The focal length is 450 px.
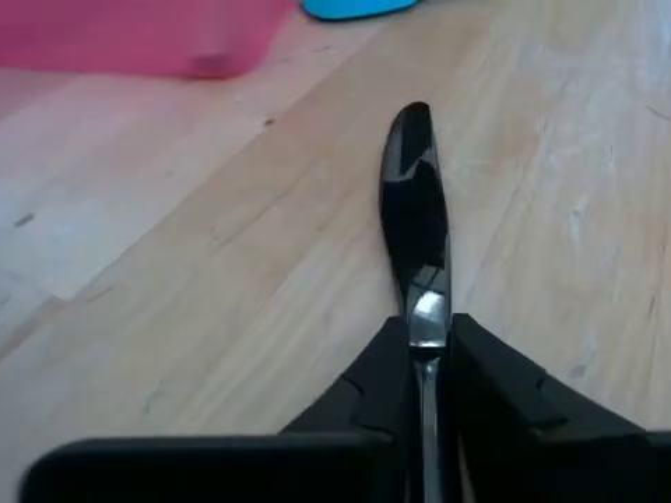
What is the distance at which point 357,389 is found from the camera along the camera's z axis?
7.0 cm

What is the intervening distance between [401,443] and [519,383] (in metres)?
0.021

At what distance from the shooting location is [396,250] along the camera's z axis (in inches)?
4.51

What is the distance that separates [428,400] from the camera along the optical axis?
0.088 meters

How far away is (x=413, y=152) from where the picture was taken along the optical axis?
0.437 feet

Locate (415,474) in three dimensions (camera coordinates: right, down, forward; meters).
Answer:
(0.015, 0.041, 0.082)

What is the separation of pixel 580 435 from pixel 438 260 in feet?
0.199

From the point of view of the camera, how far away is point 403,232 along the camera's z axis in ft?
0.384

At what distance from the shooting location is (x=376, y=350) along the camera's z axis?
0.282 feet

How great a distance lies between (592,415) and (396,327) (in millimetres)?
46

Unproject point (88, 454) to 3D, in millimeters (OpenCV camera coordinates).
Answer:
(-19, 16, 37)

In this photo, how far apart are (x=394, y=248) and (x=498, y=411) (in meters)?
0.055

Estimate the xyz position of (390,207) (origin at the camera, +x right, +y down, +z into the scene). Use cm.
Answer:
(1.5, -1.2, 12.3)

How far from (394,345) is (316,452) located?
54 millimetres

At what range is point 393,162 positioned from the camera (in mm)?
132

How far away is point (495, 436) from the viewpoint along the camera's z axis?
6.9cm

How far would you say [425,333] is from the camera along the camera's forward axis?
0.097 m
